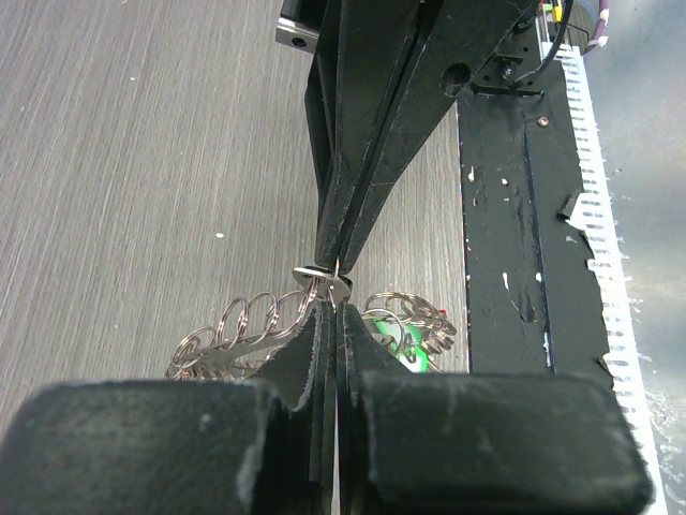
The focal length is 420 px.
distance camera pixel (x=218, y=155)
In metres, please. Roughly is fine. 0.34 m
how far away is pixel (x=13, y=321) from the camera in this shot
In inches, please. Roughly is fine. 11 in
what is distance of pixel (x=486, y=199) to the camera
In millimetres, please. 346 mm
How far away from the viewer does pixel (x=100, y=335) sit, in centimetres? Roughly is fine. 29 cm
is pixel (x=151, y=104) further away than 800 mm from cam no
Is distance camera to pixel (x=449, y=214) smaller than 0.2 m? no
